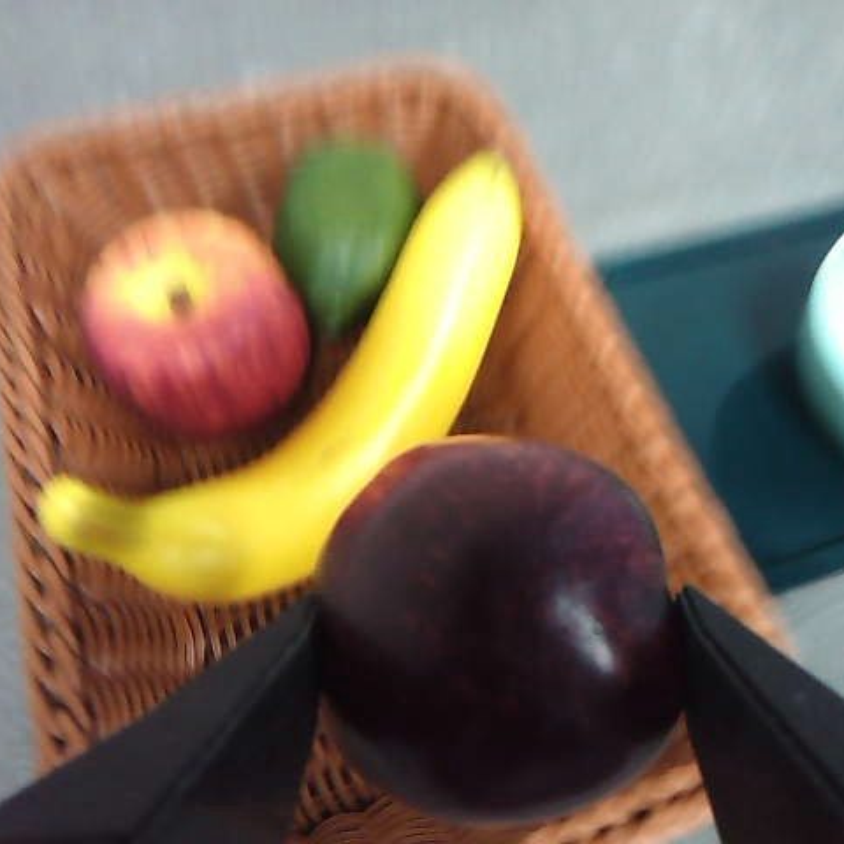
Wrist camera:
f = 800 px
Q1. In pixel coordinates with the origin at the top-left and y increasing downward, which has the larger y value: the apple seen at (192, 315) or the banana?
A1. The banana

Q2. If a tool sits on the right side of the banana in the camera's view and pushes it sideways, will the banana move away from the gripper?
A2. Yes

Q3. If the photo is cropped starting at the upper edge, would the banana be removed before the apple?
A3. No

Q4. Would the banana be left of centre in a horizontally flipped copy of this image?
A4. No

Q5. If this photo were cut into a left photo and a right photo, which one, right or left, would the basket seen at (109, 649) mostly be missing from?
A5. Right

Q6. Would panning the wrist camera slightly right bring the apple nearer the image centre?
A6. No

